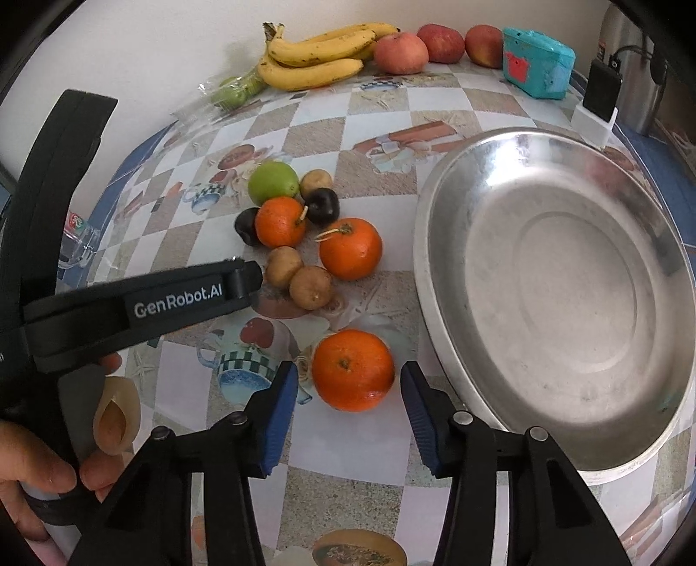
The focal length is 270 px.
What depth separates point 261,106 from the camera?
300 mm

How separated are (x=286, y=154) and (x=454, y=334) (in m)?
0.227

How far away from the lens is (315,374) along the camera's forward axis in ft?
0.395

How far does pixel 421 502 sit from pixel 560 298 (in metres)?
0.142

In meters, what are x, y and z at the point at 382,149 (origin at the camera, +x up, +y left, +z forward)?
(0.127, -0.031, 0.201)

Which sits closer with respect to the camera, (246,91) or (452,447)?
(452,447)

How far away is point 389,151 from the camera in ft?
0.649

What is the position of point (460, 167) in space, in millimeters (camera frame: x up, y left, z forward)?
(83, -72, 142)

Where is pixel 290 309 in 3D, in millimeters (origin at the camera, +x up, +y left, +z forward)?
(-6, 36, 167)

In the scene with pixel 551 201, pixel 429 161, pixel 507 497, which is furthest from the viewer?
pixel 429 161

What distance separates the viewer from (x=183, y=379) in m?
0.168

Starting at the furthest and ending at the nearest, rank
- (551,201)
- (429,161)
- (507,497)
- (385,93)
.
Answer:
(385,93), (429,161), (551,201), (507,497)

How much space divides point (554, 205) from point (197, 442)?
24.4 centimetres

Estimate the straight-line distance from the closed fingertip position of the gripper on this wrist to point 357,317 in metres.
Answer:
0.037

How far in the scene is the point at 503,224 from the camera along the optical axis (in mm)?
150

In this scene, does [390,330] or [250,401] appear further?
[390,330]

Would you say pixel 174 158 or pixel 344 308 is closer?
pixel 344 308

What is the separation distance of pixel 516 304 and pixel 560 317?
3.2 centimetres

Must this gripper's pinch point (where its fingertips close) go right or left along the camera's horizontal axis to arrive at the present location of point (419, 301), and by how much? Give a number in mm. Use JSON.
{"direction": "right", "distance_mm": 31}

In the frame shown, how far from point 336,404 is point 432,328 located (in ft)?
0.180

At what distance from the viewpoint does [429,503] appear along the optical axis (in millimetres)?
105

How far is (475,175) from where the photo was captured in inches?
5.88

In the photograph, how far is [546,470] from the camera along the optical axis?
4.6cm

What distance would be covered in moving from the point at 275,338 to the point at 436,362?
96mm

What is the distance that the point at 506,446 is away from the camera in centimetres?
6.4

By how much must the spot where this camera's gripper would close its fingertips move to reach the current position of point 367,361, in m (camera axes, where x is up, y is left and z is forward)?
(0.010, -0.008, -0.016)

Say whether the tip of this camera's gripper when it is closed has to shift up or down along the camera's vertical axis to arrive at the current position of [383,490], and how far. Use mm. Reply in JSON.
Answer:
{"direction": "down", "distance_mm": 64}
